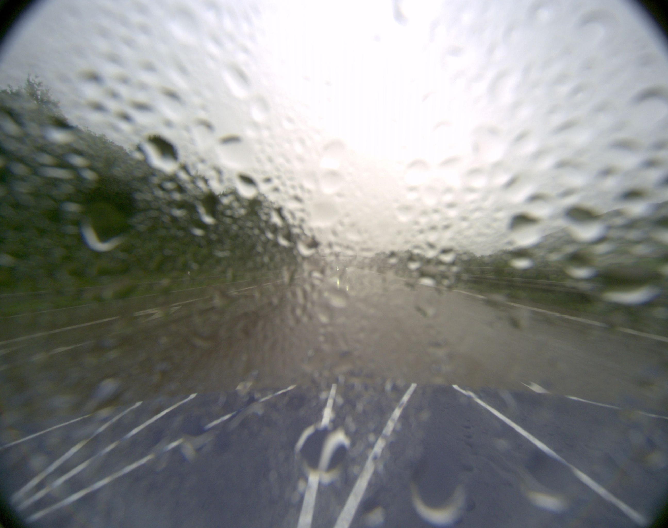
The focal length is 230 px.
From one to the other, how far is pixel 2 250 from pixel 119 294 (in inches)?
223

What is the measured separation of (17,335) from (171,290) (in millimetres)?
10881

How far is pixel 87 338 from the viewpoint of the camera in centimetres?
593

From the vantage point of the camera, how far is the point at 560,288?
25.8 feet

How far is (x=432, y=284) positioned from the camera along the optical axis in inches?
687

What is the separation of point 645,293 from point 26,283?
25.9 meters

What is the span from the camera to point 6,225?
1374 cm

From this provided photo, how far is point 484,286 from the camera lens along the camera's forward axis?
1227 centimetres

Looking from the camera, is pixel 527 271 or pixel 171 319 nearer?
pixel 171 319

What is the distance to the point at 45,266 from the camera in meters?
13.9

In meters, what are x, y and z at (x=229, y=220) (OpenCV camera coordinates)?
(-17.60, -7.70, 38.93)

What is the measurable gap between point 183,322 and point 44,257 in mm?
14276

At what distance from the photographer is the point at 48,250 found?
14105 mm

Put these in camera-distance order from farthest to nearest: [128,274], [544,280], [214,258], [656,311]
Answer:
[214,258]
[128,274]
[544,280]
[656,311]

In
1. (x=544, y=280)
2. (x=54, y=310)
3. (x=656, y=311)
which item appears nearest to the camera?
(x=656, y=311)

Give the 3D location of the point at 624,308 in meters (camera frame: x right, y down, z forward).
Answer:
(8.02, 1.17, 6.50)

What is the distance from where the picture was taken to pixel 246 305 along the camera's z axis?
10.1 metres

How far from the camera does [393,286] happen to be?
15.7m

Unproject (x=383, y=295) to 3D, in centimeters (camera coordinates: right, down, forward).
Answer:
(230, 139, 1130)

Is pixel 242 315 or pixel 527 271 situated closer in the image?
pixel 242 315

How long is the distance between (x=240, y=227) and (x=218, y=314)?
44.7 metres

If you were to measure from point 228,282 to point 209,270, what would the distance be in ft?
23.8
